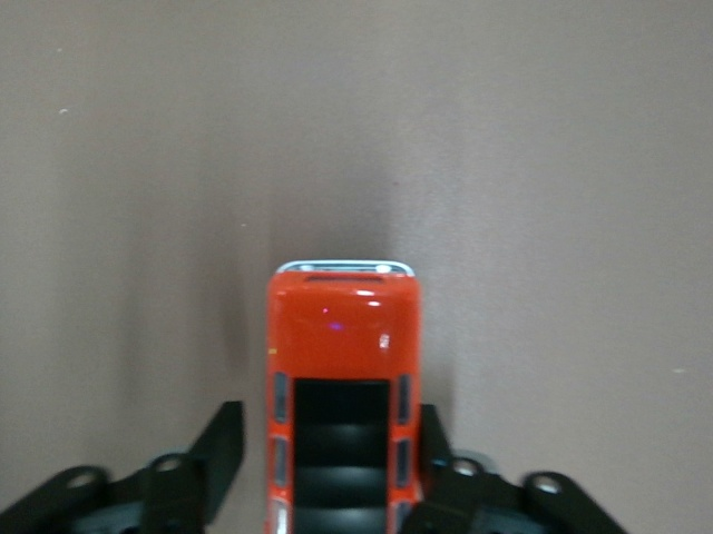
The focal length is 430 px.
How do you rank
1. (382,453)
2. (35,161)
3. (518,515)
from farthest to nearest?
(35,161)
(382,453)
(518,515)

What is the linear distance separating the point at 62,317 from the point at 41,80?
91mm

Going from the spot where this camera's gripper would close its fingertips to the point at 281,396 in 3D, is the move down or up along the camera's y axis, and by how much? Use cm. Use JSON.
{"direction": "up", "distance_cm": 2.1}

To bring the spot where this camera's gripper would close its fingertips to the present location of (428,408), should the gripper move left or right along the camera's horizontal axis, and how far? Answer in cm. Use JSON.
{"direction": "right", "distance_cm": 3.4}

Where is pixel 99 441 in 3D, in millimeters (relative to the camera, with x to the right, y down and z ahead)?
(-101, 67, 166)

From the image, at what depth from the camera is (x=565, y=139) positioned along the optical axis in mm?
169

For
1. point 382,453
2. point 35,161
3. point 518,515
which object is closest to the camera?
point 518,515

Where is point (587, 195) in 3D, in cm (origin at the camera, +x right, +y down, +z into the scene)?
(9.1, -2.9, 17.0)

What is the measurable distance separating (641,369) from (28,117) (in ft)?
0.850

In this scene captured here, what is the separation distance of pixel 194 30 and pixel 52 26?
0.174ft

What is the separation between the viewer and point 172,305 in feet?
0.543

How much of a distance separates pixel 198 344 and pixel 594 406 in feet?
0.520

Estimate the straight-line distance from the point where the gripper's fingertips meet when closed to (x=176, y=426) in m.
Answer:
0.060

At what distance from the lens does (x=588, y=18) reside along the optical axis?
0.169m

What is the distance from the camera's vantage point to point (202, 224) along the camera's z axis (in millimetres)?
165

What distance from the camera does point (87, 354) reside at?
16.5 cm

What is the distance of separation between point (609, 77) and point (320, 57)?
0.115 metres

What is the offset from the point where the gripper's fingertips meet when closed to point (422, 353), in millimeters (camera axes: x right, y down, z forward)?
(36, -26, 6)

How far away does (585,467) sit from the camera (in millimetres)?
172

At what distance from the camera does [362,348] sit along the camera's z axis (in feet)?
0.421

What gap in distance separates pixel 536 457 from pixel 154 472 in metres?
0.140

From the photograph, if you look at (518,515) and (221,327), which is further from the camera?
(221,327)

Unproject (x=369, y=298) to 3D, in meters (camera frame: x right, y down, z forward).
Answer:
(0.003, 0.009, 0.128)

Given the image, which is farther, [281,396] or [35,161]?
[35,161]

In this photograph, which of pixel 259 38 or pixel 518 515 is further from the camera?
pixel 259 38

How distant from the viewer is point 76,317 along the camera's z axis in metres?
0.164

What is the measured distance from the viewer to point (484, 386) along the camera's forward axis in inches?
6.69
